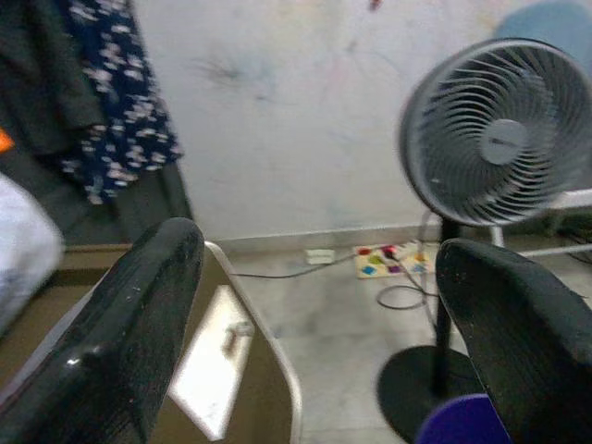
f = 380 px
Q: What's the depth of the spot at (206, 366) in this frame?
A: Approx. 25.2 cm.
Q: Compare the depth of the spot at (311, 262) and the spot at (177, 404). Which is farther?
A: The spot at (311, 262).
Q: Need the closer of the spot at (237, 301) and the spot at (157, 170) to the camera.
A: The spot at (237, 301).
Q: Guess how far the spot at (529, 154) is from the lens.
A: Approx. 52.0 cm.
Q: does the spot at (326, 322) exceed 51 cm in distance from the camera
A: Yes.
